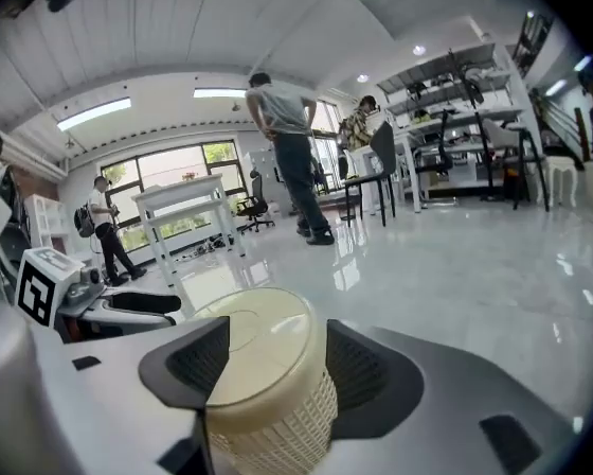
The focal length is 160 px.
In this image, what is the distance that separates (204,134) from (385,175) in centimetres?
430.8

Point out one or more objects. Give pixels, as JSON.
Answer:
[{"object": "wastebasket", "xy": [269, 424]}]

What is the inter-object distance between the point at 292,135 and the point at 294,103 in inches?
10.82

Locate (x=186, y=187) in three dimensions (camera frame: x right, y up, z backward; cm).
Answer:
(-88.9, 42.5, -110.4)

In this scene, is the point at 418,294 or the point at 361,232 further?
the point at 361,232

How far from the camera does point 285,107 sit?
990 mm

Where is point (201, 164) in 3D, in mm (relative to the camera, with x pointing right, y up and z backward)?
(-2440, 1943, -3562)

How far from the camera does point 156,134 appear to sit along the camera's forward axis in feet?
8.074

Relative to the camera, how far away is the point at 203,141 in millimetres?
3496

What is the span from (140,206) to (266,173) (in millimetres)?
3423

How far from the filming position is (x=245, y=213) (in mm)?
2885

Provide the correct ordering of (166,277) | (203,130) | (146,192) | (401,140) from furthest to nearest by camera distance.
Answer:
1. (203,130)
2. (401,140)
3. (166,277)
4. (146,192)

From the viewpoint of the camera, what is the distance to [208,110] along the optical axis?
2711 millimetres

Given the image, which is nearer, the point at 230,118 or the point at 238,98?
the point at 238,98

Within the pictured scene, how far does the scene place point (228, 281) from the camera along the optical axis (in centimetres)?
95.8

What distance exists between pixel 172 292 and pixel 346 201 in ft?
5.430

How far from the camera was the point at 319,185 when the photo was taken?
557.1cm

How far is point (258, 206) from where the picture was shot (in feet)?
9.525
